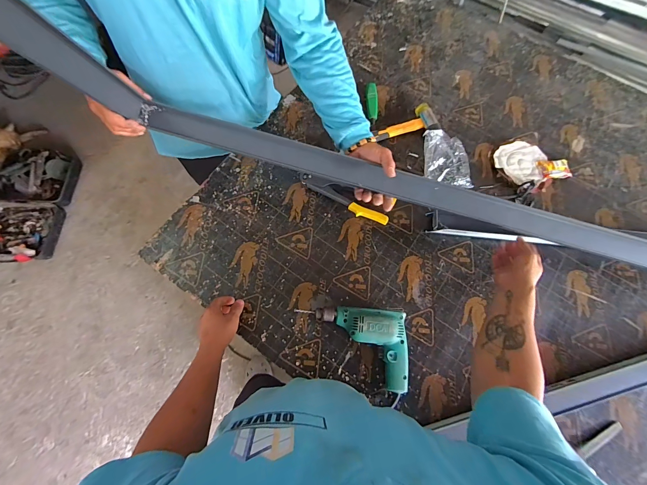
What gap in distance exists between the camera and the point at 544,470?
0.249m

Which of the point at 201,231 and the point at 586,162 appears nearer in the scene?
the point at 201,231

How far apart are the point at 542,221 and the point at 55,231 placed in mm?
2093

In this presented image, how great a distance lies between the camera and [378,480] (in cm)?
21.2

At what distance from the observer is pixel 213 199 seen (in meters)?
0.744

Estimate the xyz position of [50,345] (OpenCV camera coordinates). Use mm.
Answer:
(-1267, 475, 1379)

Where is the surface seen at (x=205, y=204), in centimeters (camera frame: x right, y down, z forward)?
(-29.3, -9.4, 73.9)

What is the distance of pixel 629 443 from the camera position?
61.3 centimetres

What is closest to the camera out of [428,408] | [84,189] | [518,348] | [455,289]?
[518,348]

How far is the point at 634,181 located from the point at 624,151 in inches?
3.67

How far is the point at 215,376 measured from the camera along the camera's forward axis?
500mm

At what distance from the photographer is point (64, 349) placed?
138.9cm

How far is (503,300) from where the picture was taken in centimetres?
54.4

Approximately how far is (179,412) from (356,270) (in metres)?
0.432

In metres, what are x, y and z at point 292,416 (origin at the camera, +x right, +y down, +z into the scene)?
(-0.029, 0.166, 0.283)

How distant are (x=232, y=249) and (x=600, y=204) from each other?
0.958 meters

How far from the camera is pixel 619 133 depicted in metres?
0.843

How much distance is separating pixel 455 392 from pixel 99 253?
1.732 m

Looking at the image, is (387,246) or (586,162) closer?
(387,246)

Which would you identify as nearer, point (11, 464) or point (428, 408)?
point (428, 408)

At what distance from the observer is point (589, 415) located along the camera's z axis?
61.9cm

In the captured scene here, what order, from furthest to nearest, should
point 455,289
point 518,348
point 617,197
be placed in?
point 617,197 → point 455,289 → point 518,348

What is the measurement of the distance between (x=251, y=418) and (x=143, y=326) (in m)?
1.382
